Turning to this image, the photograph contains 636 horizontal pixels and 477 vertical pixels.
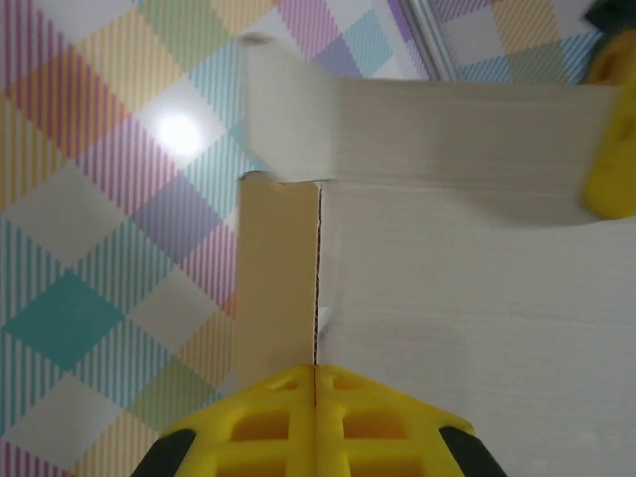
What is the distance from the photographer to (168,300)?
1.692ft

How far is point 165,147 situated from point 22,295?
23.2 cm

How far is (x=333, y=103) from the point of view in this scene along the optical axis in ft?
0.443

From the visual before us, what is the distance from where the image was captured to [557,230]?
142 mm

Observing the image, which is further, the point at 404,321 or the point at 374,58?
the point at 374,58

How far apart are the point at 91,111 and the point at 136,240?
0.516 feet

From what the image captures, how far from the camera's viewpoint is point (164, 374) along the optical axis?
52.2cm

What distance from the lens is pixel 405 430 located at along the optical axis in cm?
6.6

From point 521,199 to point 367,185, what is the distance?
0.056 m

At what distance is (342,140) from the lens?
0.455ft

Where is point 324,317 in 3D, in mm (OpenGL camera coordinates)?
(5, -29, -147)

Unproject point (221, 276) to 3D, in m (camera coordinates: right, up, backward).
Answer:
(-0.130, -0.053, -0.555)

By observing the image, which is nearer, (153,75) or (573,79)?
(153,75)

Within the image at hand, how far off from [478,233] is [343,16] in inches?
23.77

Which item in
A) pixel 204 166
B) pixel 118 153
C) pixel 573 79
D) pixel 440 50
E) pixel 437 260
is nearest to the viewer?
pixel 437 260

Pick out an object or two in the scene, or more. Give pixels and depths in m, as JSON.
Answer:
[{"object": "white panel", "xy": [467, 308], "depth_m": 0.146}]

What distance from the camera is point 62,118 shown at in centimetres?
42.5

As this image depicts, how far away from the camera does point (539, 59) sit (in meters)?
0.641
